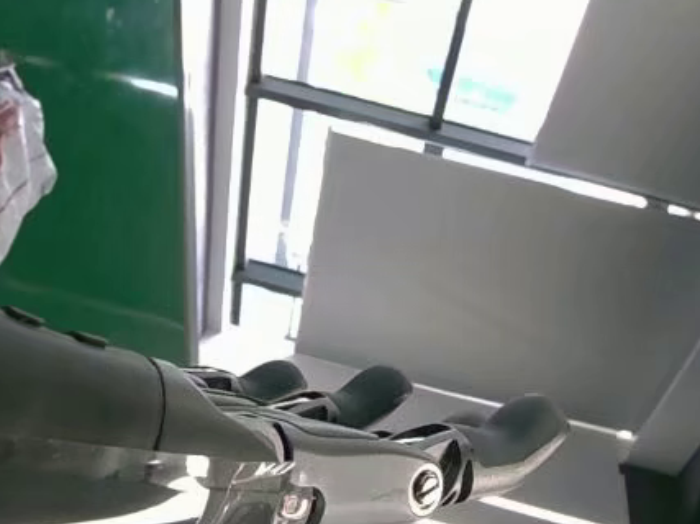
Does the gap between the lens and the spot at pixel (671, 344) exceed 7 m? no
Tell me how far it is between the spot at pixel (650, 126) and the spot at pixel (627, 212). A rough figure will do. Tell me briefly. roughly 0.4 m
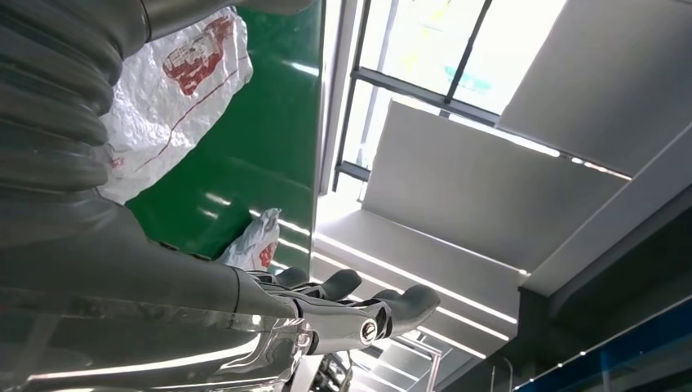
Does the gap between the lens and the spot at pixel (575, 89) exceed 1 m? yes
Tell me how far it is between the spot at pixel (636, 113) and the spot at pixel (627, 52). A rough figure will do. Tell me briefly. roughly 0.4 m
